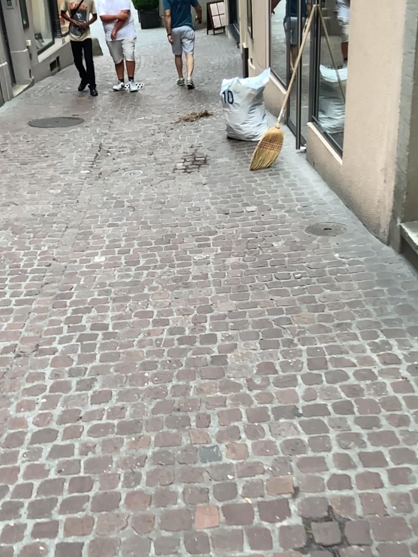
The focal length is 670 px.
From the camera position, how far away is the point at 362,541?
202cm

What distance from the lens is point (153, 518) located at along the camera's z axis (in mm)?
2156

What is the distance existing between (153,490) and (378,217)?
253cm

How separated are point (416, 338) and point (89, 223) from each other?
2.67 metres

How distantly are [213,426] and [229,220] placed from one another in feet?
7.99

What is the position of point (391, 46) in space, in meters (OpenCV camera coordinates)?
(0.97, -1.23, 3.66)

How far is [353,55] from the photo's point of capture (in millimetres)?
4480

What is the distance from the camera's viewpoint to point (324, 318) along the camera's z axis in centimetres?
335

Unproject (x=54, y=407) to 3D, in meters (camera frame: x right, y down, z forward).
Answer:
(-0.65, 0.54, 2.79)

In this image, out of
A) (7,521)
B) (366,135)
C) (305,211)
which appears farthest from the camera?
(305,211)

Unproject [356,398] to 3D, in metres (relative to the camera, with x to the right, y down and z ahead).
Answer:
(0.59, 0.48, 2.70)

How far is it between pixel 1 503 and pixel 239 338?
1377mm

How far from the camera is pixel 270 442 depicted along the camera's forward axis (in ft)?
8.13

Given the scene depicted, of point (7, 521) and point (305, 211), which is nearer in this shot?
point (7, 521)

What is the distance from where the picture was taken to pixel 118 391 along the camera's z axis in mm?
2875

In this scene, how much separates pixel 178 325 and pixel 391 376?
1.09 m

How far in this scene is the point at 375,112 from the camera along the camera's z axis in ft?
13.4

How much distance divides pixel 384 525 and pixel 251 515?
41cm

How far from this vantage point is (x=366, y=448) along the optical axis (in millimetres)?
2404

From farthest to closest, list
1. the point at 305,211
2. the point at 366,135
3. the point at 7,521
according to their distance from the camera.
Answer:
the point at 305,211
the point at 366,135
the point at 7,521

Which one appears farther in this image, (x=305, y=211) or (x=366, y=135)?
(x=305, y=211)

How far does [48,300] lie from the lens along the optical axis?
149 inches
